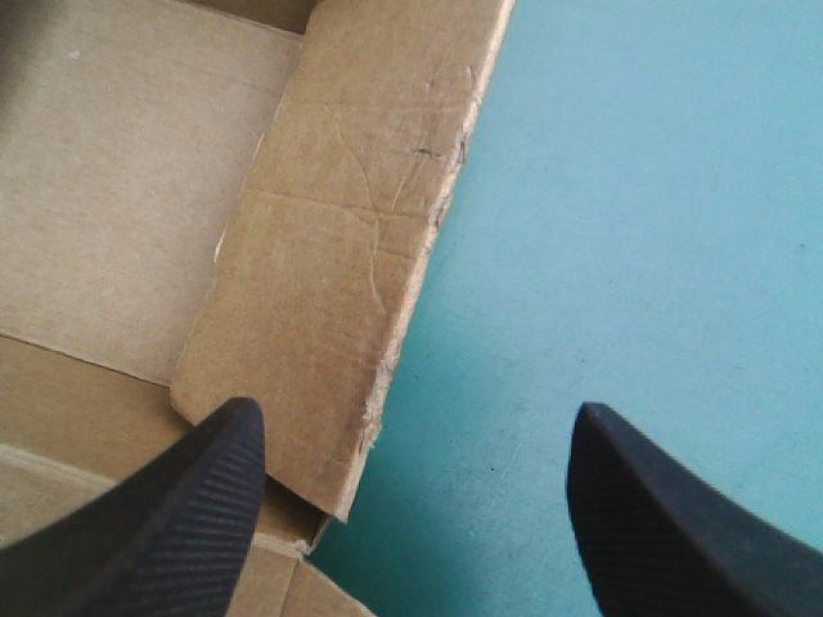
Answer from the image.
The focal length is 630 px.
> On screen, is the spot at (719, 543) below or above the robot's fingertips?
The spot at (719, 543) appears below the robot's fingertips in the picture.
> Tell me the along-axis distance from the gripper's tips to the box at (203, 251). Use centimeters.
Roughly 18cm.
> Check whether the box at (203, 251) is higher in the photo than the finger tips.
Yes.
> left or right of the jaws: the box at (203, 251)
My answer: left.
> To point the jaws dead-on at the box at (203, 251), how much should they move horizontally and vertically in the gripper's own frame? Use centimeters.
It's 10cm left and 2cm down in the gripper's frame.
